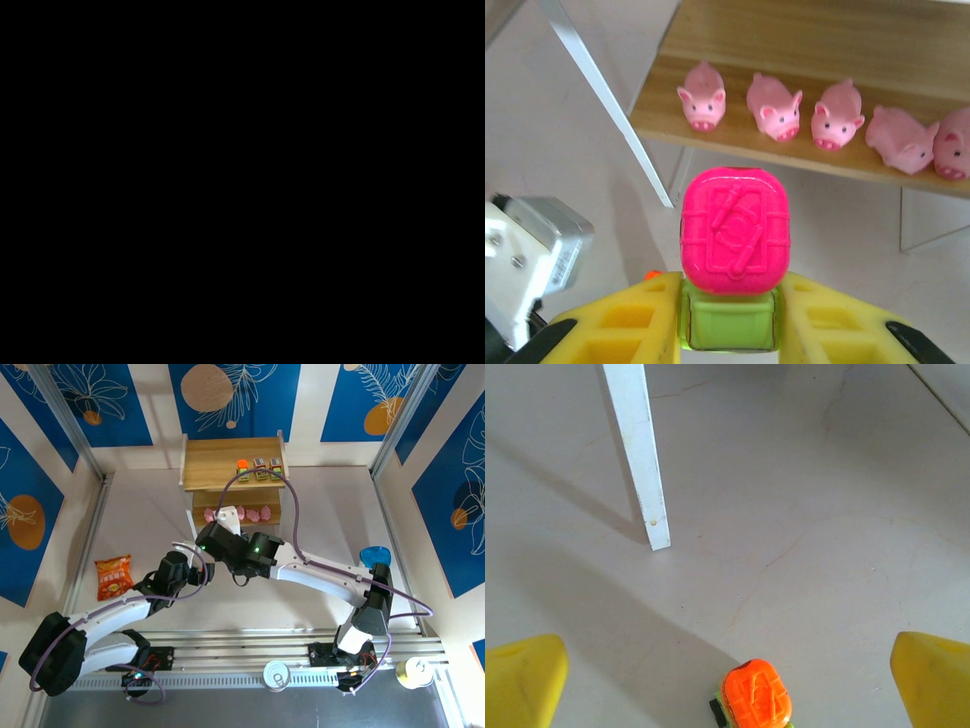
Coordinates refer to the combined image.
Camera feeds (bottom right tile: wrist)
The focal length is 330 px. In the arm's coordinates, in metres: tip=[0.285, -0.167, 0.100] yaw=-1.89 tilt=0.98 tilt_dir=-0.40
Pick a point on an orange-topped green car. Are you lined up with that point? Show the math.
Orange-topped green car: pixel (757, 705)
Where the gripper would land if it went straight down: (708, 680)
Offset right in the image ~ 0.018 m
Offset up in the image ~ -0.013 m
Image right, in the arm's axes = (cos(yaw), sin(yaw)) = (cos(-1.89), sin(-1.89)) = (-0.314, -0.949)
Image up, in the arm's axes = (-sin(yaw), cos(yaw)) = (0.949, -0.314)
Move = offset right * image right + offset up * image up = 0.018 * (-0.314, -0.949) + (-0.013) * (0.949, -0.314) = (-0.018, -0.013) m
Target = tip + move = (0.285, -0.167) + (-0.018, -0.013) = (0.267, -0.180) m
Length of the move = sqrt((-0.018)**2 + (-0.013)**2) = 0.022 m
Lined up (within 0.02 m)? 0.022 >= 0.02, so no
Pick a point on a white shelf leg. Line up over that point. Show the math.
White shelf leg: pixel (641, 447)
Where the gripper would land if it went straight down: (708, 680)
Offset right in the image ~ -0.033 m
Offset up in the image ~ 0.070 m
Image right, in the arm's axes = (cos(yaw), sin(yaw)) = (cos(-1.89), sin(-1.89)) = (-0.314, -0.949)
Image up, in the arm's axes = (-sin(yaw), cos(yaw)) = (0.949, -0.314)
Move = offset right * image right + offset up * image up = -0.033 * (-0.314, -0.949) + 0.070 * (0.949, -0.314) = (0.077, 0.009) m
Target = tip + move = (0.285, -0.167) + (0.077, 0.009) = (0.362, -0.158) m
Length of the move = sqrt(0.077**2 + 0.009**2) = 0.078 m
Lined up already (within 0.02 m)? 0.078 >= 0.02, so no
